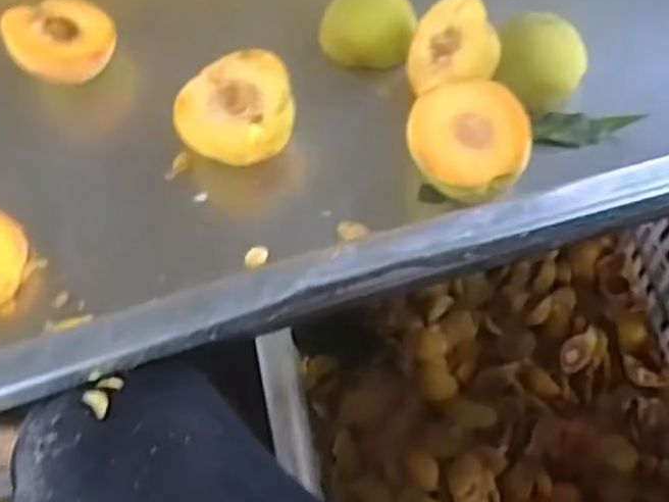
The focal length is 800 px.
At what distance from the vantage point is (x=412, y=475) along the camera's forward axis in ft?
1.995

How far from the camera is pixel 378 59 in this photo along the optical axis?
471mm

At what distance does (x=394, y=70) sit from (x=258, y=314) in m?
0.182

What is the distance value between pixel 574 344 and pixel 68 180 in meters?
0.435

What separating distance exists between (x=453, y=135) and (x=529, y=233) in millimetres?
72

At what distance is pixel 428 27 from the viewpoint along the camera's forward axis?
46.3 centimetres

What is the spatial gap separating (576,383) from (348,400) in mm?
206

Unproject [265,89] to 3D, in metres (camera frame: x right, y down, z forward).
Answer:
(-0.033, -0.085, 0.437)

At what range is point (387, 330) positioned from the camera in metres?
0.647

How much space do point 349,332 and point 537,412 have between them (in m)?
0.174

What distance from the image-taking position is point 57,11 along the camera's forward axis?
1.571ft

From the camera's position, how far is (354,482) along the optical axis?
0.603 meters

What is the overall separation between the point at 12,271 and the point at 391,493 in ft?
1.041

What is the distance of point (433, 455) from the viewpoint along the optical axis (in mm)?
617

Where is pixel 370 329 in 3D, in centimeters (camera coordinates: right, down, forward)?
(3.3, 6.4, 64.6)

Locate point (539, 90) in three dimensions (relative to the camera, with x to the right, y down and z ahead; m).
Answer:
(0.120, -0.091, 0.451)

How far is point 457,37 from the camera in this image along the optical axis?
44.7cm

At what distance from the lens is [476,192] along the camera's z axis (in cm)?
41.1
